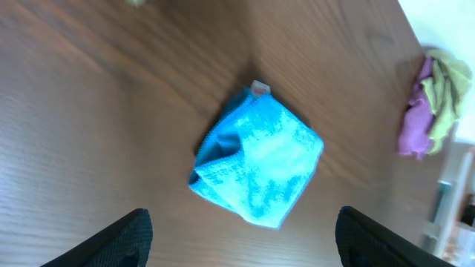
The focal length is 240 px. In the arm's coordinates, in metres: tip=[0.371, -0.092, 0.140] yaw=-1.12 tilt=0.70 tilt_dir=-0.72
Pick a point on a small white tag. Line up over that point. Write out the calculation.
Small white tag: at (256, 85)
Spot straight below the gripper: (133, 143)
Gap right in the picture: about 0.128 m
Gap up in the picture: about 0.050 m
Picture right, in the arm's axes = (cos(yaw), sin(yaw)) = (cos(-1.12), sin(-1.12)) = (0.436, -0.900)
Picture up, in the arm's axes = (-sin(yaw), cos(yaw)) = (0.900, 0.436)
Move = gap right * picture right + gap up * picture up = 0.128 * (0.436, -0.900) + 0.050 * (0.900, 0.436) = (0.101, -0.093) m
New position = tip + move = (0.371, -0.092) + (0.101, -0.093) = (0.472, -0.185) m
Length of the move = sqrt(0.101^2 + (-0.093)^2) = 0.137 m
Lined up before moving (within 0.02 m)? 0.137 >= 0.02, so no
